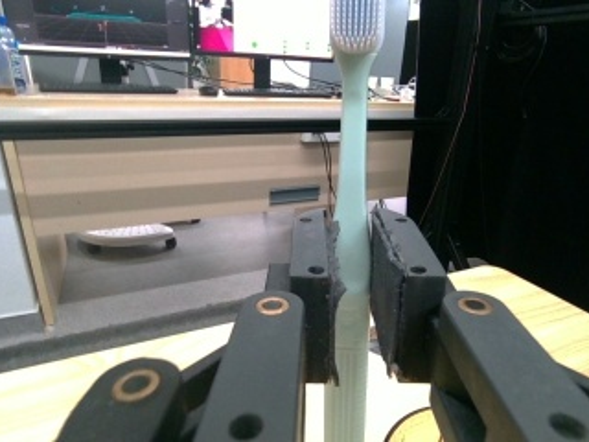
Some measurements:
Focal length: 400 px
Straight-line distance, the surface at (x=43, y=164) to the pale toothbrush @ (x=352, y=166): 1.36 m.
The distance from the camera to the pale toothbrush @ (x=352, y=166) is 0.10 m.
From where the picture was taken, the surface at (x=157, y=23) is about 1.52 m away.
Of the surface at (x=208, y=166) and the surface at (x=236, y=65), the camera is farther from the surface at (x=236, y=65).
